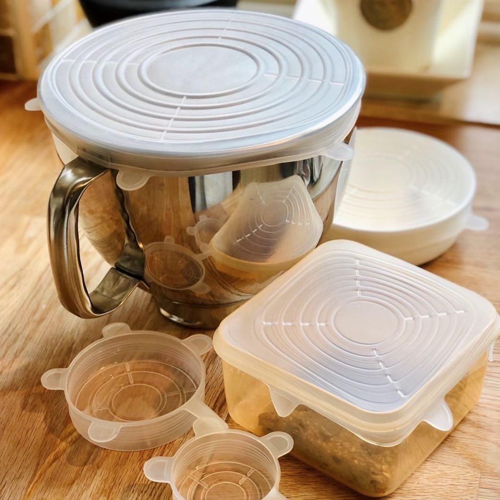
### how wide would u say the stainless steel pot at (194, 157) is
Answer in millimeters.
Looks like 216 mm.

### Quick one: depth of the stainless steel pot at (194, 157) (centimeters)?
That's 74 cm.

